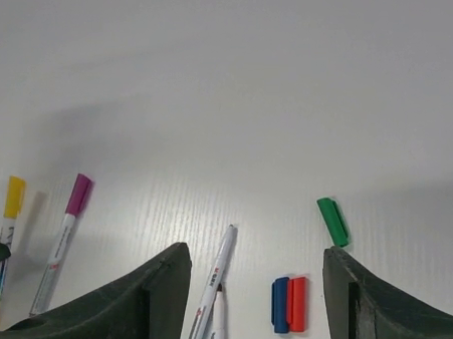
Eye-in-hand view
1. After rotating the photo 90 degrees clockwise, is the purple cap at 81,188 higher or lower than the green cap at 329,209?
Higher
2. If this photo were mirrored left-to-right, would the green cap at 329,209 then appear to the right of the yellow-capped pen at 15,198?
No
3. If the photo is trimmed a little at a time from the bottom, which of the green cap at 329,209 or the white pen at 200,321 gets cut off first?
The white pen
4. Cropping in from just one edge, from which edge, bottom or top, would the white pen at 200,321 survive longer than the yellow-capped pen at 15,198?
Top
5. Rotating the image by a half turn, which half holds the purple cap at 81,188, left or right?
Right
